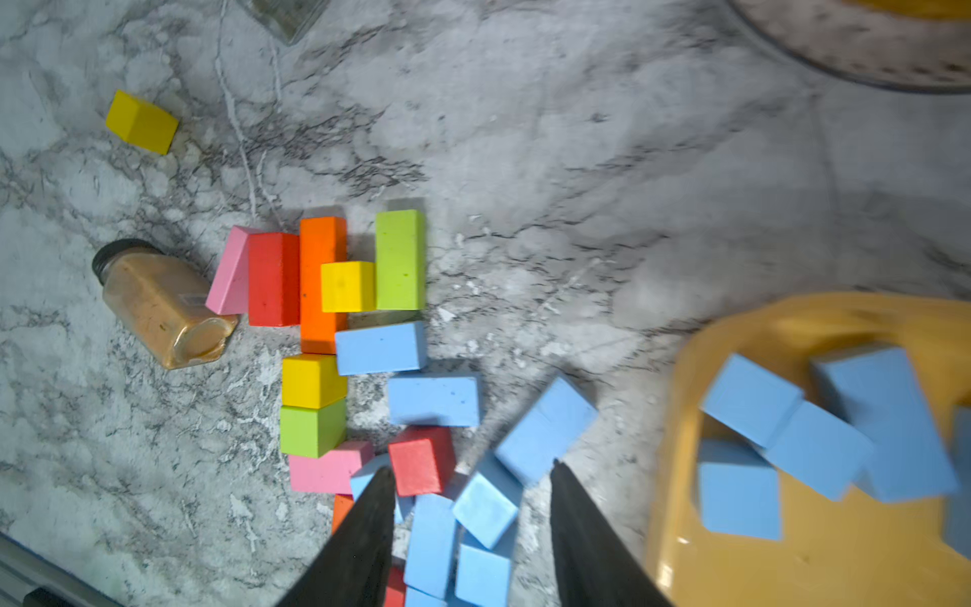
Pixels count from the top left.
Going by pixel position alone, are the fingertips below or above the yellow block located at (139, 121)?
Below

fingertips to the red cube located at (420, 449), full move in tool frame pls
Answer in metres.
0.033 to the left; 0.079 down; 0.079 forward

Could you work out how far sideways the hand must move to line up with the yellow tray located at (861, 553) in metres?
0.185 to the right

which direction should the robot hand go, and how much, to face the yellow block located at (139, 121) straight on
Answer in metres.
0.274 to the left; 0.083 up

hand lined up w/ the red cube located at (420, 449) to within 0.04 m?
No

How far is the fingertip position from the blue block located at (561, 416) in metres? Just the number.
0.111

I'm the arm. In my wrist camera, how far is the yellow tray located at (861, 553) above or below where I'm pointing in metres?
0.088 down

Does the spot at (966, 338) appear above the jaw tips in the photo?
Yes

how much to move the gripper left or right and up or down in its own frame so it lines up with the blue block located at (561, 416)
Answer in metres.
0.049 to the right; 0.056 down

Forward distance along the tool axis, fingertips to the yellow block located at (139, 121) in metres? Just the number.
0.240

